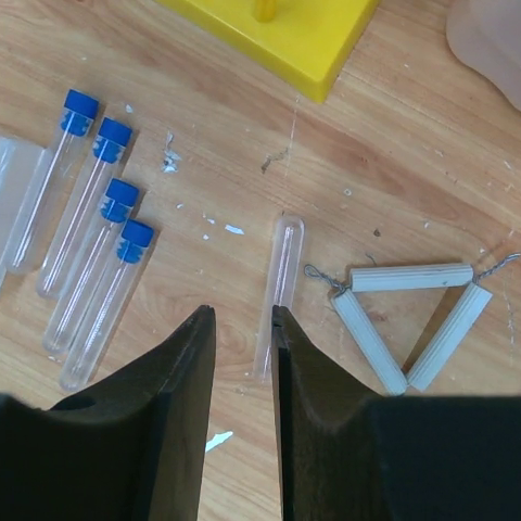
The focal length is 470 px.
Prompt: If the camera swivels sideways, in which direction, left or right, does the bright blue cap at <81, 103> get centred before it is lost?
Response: left

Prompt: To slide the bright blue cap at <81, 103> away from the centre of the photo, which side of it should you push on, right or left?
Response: right

